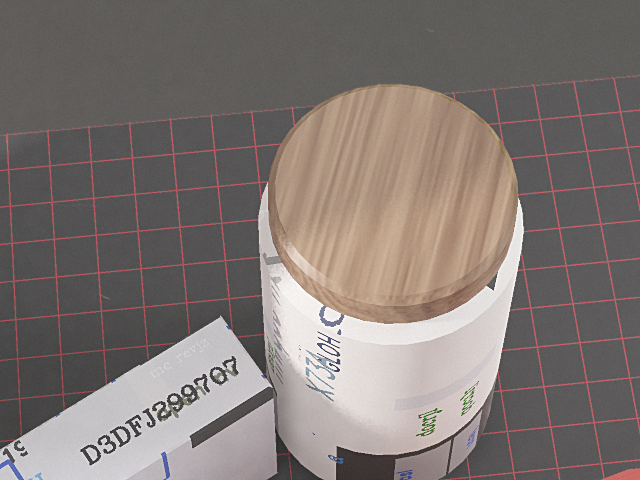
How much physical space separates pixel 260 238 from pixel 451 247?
5.5cm

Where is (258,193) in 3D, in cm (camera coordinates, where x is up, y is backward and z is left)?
(1.6, -70.8, 2.1)

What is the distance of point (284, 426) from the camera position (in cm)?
64.7

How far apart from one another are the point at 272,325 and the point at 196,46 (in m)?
0.930

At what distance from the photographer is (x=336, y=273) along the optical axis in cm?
53.7

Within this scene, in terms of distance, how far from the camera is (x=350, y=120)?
0.557 metres

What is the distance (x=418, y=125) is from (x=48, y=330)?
18.2cm

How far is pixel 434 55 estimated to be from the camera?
149.9 cm

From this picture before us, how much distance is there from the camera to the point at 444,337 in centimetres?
55.3

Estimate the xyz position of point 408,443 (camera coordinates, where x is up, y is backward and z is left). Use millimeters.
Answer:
(-60, -616, -26)

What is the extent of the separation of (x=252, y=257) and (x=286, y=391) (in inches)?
3.53

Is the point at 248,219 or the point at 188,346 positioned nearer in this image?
the point at 188,346

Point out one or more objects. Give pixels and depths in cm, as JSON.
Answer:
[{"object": "jar", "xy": [387, 282], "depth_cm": 53.6}]

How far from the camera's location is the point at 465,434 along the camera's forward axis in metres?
0.636

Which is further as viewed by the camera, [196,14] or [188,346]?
[196,14]

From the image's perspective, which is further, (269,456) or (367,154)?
(269,456)

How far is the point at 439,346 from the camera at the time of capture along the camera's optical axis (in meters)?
0.557

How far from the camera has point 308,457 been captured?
0.648 m
